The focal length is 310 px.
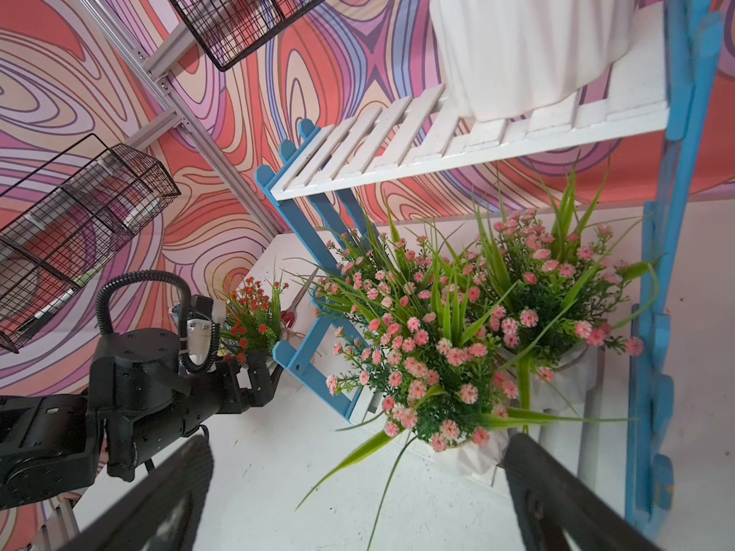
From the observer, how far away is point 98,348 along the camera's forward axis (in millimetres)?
287

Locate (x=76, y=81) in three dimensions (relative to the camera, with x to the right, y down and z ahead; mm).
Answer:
(-587, -366, 608)

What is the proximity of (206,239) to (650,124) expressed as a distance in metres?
0.88

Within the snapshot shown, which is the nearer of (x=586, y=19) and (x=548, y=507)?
(x=548, y=507)

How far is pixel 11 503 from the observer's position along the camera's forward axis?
0.843ft

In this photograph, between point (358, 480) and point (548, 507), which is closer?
point (548, 507)

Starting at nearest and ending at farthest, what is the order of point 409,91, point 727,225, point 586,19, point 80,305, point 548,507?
point 548,507, point 586,19, point 727,225, point 409,91, point 80,305

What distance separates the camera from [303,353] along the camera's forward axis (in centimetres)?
34.2

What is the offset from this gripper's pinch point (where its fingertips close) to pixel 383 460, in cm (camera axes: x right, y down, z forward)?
(2.0, 15.7, 27.6)

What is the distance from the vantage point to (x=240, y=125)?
740mm

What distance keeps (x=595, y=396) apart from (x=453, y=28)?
322 millimetres

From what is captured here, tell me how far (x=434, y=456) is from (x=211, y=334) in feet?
0.96

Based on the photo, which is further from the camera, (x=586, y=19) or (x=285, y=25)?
(x=285, y=25)

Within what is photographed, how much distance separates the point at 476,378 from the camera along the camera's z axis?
215 millimetres

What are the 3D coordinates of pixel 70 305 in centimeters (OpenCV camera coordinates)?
(-60.3, 5.7, 61.2)

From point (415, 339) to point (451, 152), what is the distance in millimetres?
127

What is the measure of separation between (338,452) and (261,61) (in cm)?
65.5

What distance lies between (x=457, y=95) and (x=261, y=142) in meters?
0.68

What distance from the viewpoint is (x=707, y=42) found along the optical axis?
0.366ft

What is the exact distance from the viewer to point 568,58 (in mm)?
148

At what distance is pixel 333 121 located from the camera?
615mm

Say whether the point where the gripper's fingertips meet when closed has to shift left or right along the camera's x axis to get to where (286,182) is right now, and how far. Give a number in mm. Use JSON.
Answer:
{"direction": "left", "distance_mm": 76}

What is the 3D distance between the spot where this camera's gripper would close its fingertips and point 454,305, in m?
0.16

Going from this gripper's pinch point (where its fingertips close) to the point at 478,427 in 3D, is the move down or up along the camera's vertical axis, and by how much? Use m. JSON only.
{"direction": "down", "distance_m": 0.042}

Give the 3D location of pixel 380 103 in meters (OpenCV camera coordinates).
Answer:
(0.021, -0.281, 0.540)

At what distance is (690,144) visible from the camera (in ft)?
0.43

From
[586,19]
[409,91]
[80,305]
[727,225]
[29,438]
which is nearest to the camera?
[586,19]
